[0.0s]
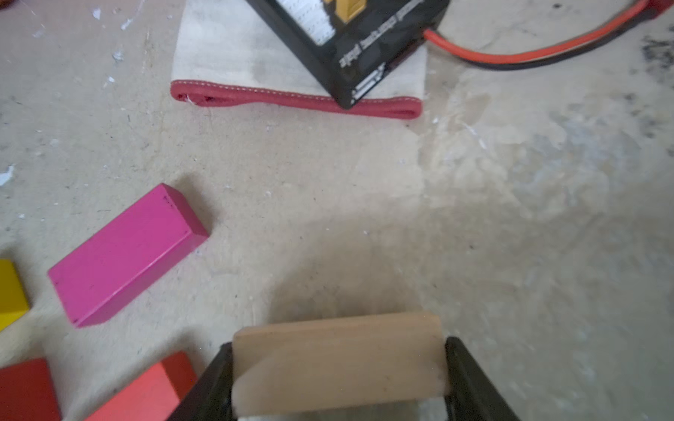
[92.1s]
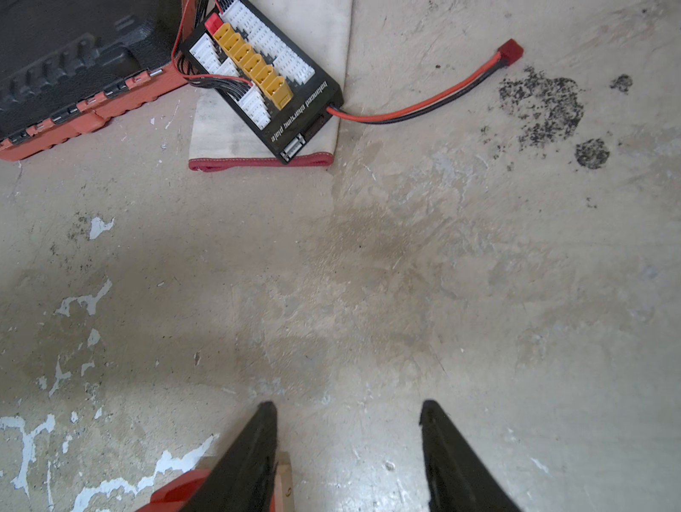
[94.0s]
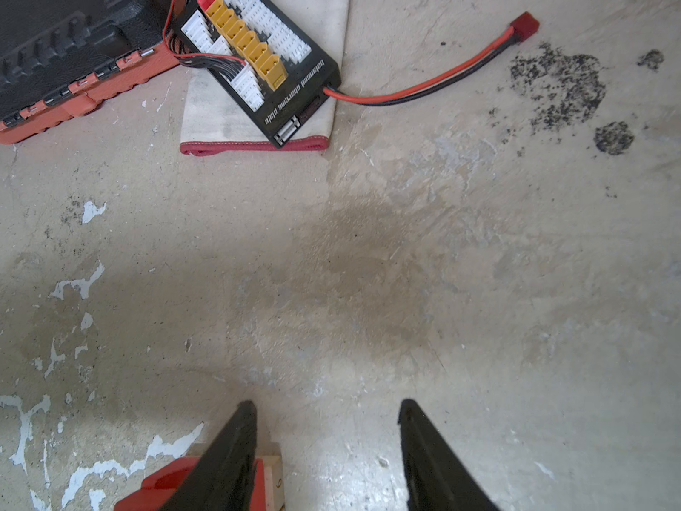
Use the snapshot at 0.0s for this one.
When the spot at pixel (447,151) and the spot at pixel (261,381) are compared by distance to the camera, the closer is the spot at pixel (261,381).
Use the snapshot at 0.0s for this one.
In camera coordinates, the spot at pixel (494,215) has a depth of 12 cm.
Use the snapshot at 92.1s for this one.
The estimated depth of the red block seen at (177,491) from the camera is 17 cm.
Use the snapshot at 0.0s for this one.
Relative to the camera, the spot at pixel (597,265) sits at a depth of 12 cm.
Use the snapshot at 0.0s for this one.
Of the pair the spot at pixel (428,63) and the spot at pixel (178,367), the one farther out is the spot at pixel (428,63).
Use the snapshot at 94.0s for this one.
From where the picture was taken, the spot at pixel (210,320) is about 21 cm away.
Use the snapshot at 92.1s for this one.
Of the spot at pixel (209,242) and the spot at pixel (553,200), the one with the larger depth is the spot at pixel (209,242).
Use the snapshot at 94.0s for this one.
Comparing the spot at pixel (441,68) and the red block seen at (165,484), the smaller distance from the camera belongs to the red block seen at (165,484).
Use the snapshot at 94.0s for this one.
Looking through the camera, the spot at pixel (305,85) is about 20 cm away.
